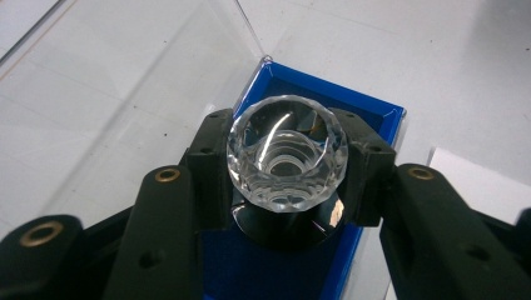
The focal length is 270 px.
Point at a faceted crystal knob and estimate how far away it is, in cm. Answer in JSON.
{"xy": [286, 145], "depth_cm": 10.0}
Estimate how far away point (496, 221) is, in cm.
7.0
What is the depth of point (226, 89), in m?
0.17
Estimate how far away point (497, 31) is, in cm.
17.9
